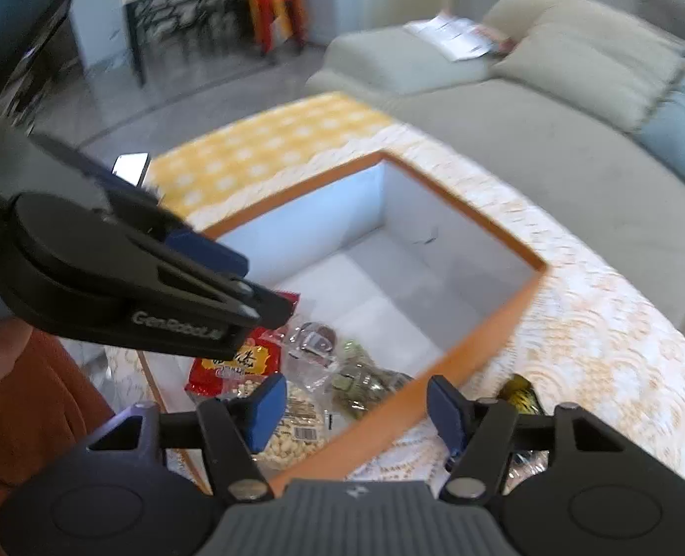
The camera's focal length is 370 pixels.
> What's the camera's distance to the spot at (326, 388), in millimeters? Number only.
313
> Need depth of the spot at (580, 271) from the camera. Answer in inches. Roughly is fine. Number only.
16
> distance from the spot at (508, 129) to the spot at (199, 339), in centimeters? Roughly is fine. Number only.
72
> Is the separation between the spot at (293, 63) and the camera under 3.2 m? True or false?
true
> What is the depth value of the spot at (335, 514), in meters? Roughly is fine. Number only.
0.05
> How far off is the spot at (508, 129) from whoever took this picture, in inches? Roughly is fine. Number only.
25
